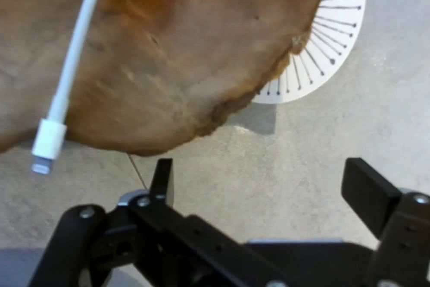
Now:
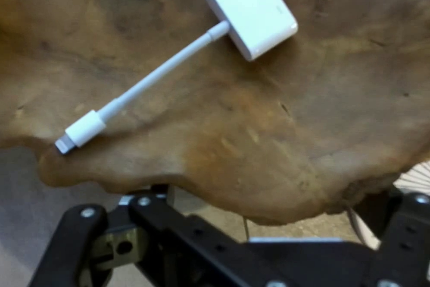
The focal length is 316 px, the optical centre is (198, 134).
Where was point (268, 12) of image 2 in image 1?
out of view
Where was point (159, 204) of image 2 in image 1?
on the gripper
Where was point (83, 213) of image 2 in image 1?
on the gripper
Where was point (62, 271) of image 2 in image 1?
on the gripper
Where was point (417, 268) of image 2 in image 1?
on the gripper
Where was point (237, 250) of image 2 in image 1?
on the gripper
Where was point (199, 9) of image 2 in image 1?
out of view
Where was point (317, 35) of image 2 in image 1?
out of view
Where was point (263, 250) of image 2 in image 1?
on the gripper
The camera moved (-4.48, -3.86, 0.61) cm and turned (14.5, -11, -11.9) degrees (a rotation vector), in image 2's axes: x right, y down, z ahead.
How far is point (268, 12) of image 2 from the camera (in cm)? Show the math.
Match in image 1: out of view, so can't triangulate
Estimated depth ≈ 12.1 cm
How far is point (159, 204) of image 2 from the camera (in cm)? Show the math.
Match in image 1: it moves with the camera, so can't triangulate
Estimated depth ≈ 11.3 cm
